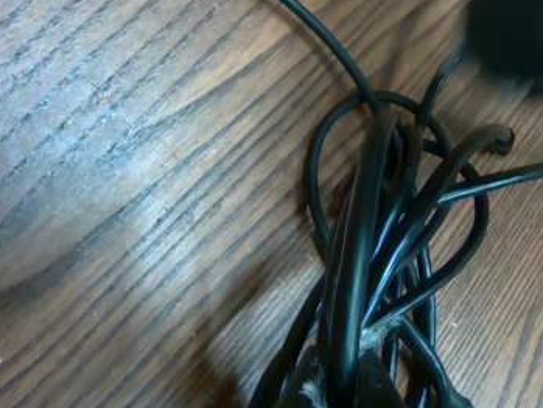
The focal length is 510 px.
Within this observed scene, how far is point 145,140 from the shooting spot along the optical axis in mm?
157

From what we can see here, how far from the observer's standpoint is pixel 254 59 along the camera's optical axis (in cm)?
17.1

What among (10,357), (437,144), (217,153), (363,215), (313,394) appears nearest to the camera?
(313,394)

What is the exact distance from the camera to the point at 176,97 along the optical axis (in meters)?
0.162

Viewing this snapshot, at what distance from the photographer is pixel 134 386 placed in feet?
0.499

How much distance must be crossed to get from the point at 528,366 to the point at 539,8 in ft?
0.581

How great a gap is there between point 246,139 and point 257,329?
62mm

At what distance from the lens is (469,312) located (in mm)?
198

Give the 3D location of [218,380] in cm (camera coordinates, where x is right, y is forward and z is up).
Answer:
(-1.6, 16.0, -5.4)

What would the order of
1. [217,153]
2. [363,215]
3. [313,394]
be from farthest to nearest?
[217,153], [363,215], [313,394]

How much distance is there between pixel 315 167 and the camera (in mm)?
175

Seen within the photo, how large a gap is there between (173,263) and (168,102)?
4.9cm

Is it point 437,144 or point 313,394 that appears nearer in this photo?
point 313,394

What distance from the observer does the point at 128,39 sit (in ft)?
0.516

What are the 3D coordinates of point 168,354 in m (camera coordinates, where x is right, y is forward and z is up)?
(-0.029, 0.156, -0.044)

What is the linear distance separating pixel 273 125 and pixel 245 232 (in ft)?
0.122

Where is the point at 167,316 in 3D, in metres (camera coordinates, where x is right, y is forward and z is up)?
(-0.030, 0.156, -0.033)

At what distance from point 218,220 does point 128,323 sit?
0.039 m

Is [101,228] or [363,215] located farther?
[101,228]

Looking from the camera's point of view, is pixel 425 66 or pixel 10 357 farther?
pixel 425 66

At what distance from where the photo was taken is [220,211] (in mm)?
164

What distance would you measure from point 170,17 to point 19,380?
0.363 ft

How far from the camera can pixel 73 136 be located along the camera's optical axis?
0.151m
